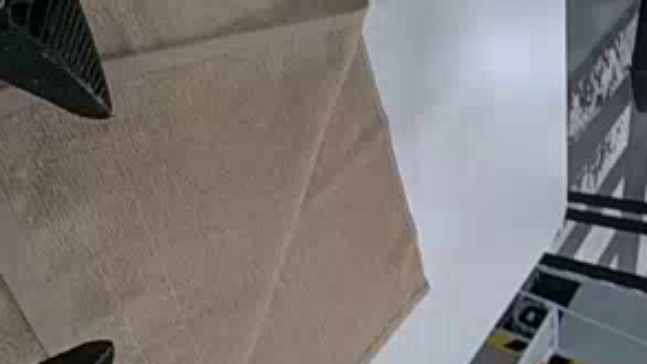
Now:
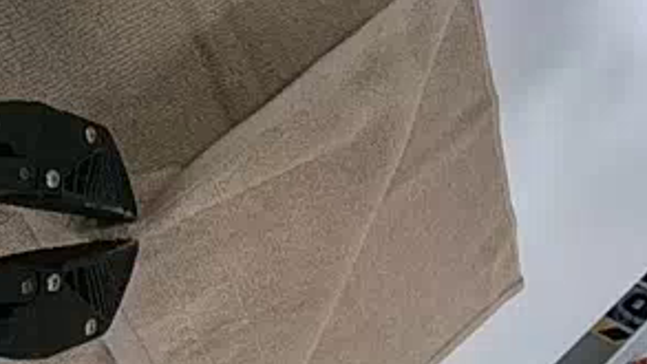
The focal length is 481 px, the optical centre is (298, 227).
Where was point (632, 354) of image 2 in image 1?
[532, 360]
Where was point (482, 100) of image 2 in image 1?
[375, 121]
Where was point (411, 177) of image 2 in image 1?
[324, 190]
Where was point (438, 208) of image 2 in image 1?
[349, 217]
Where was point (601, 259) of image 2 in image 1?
[491, 260]
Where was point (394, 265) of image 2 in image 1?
[316, 272]
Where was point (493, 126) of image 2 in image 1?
[387, 144]
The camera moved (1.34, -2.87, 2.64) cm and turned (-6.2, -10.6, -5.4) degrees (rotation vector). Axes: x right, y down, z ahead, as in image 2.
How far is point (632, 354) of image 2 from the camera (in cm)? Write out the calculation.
Same point in image 1: (532, 360)
Lens distortion: small
With the camera's turn undone = (532, 360) rotated by (6.2, 10.6, 5.4) degrees = (632, 345)
Disparity in y = 345 - 354 = -9 px, too small to triangulate
Estimated depth ≈ 179.0 cm
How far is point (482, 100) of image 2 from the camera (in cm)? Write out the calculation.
Same point in image 1: (375, 121)
Lens distortion: small
With the camera's turn undone = (375, 121) rotated by (6.2, 10.6, 5.4) degrees = (487, 71)
Disparity in y = 71 - 100 = -29 px
Pixels from centre = 71 - 227 = -156 px
Depth = (focal length × move down - pixels from centre × move ahead) / disparity = (481 × (-2.87) - (-156) × 2.64) / (-29) = (-1380.47 - (-411.84)) / (-29) = -968.63 / (-29) = 33.4 cm
